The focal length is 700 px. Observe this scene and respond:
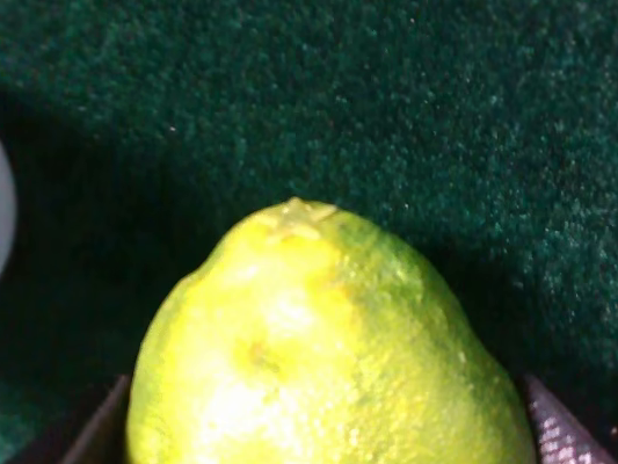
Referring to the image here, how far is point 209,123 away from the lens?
158mm

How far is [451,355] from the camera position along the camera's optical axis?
9.2cm

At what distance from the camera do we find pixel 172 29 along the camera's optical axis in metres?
0.16

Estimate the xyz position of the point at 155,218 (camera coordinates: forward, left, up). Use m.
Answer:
(0.161, 0.035, 0.003)

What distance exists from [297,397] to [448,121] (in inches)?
3.47

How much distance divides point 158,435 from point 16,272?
0.09 metres

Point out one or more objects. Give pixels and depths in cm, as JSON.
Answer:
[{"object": "fruit", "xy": [327, 383], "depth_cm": 8.4}]

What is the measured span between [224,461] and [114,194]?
3.61 inches

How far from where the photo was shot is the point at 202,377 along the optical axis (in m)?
0.09

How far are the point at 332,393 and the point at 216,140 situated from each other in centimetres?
8.7

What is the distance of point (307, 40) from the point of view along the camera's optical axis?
0.15m

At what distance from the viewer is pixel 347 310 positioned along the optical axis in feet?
0.29

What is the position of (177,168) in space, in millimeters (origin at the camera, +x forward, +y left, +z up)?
(159, 30, 14)

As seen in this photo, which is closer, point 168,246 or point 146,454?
point 146,454

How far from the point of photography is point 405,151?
155 mm

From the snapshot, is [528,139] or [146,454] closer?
[146,454]

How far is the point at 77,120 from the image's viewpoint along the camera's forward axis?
0.525 feet
